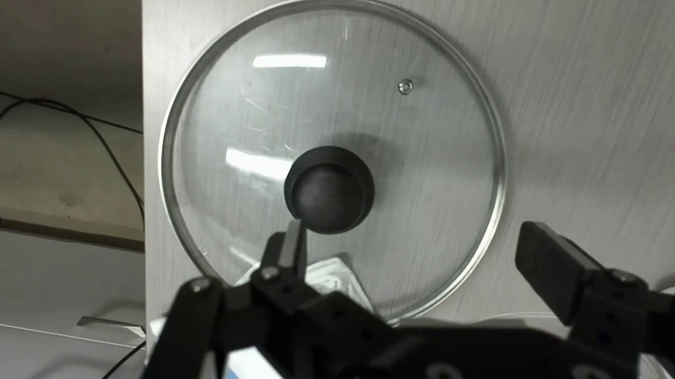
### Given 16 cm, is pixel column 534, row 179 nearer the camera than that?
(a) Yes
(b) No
(b) No

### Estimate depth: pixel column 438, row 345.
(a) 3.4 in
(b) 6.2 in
(a) 3.4 in

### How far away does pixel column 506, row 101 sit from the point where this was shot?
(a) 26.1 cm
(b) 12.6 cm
(a) 26.1 cm

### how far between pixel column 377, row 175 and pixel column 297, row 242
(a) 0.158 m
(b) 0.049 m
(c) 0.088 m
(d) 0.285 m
(a) 0.158 m

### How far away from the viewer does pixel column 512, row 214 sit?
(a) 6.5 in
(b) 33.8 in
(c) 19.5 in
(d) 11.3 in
(d) 11.3 in

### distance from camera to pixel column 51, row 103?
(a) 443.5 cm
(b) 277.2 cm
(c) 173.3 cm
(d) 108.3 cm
(d) 108.3 cm

